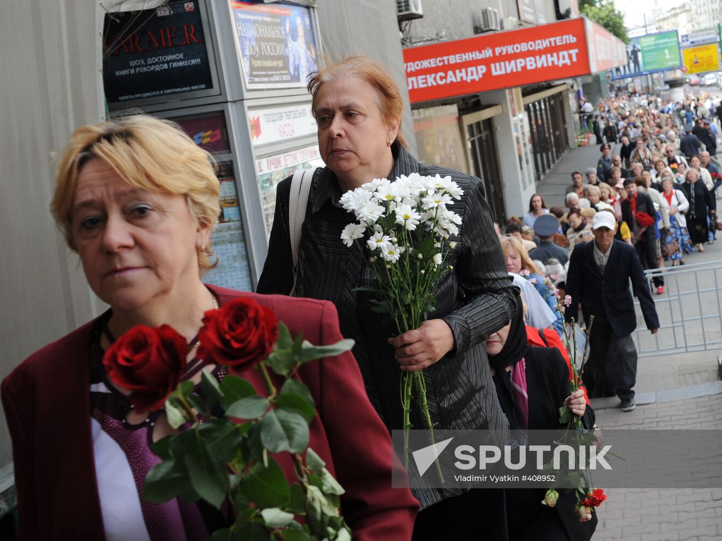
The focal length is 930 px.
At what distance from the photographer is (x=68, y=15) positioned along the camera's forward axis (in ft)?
14.1

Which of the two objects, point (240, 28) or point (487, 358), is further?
point (240, 28)

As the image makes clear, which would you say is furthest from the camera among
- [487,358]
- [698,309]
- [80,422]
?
[698,309]

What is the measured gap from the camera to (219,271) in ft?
21.1

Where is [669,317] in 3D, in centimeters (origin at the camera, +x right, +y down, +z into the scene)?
(390, 59, 1172)

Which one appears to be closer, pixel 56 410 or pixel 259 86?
pixel 56 410

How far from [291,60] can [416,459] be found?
4948mm

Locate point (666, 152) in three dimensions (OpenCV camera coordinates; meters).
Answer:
(7.36, -2.84, 22.32)

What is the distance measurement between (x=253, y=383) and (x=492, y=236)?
1377 mm

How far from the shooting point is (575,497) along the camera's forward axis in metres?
3.67

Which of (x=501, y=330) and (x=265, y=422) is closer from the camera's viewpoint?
(x=265, y=422)

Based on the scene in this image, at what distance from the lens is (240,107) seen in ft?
19.8

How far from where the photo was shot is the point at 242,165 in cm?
611

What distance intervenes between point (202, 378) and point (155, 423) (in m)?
0.43

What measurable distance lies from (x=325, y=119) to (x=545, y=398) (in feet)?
5.32

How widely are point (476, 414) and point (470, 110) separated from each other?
1787 cm

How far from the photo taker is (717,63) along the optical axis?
151 ft

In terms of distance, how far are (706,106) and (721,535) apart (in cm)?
5329

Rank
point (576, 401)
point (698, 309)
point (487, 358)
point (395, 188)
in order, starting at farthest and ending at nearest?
point (698, 309), point (576, 401), point (487, 358), point (395, 188)

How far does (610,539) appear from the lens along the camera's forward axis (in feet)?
19.6

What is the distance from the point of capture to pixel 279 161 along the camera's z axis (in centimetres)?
663

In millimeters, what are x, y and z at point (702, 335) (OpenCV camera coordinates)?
(4140, 785, 11242)

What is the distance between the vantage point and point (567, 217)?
13.1 metres
